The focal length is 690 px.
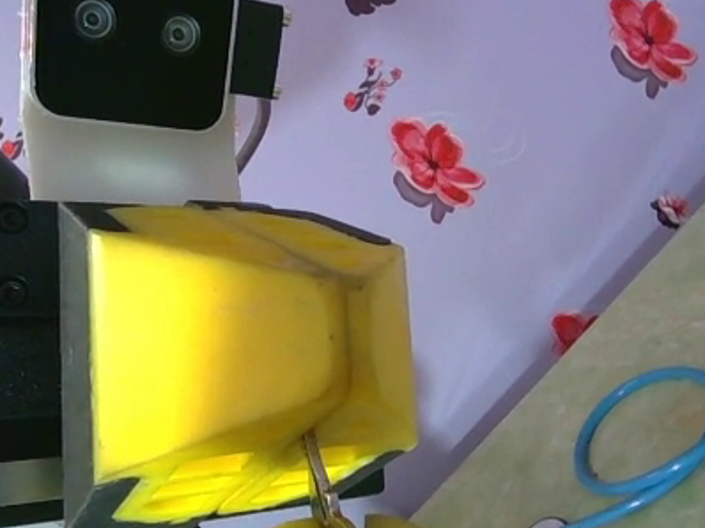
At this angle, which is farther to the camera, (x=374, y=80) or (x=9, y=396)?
(x=374, y=80)

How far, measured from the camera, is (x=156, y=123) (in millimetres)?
158

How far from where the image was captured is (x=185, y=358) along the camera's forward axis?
0.271 ft

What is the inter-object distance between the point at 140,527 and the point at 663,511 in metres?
0.41

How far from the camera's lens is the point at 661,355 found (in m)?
0.56

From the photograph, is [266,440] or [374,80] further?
[374,80]

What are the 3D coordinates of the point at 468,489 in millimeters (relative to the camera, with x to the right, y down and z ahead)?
(109, 212, 642)

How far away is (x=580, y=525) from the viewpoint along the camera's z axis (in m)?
0.46

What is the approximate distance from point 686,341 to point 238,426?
546mm

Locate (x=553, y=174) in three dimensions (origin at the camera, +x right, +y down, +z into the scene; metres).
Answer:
(0.221, -0.098, 0.769)

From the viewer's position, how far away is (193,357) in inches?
3.25

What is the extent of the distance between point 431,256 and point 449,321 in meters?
0.07

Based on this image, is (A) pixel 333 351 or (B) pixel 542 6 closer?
(A) pixel 333 351

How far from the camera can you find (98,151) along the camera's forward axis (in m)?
0.15

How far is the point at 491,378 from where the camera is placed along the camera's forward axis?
77.0cm

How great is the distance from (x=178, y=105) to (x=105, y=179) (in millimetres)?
24

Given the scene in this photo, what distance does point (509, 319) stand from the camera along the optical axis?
77.0cm
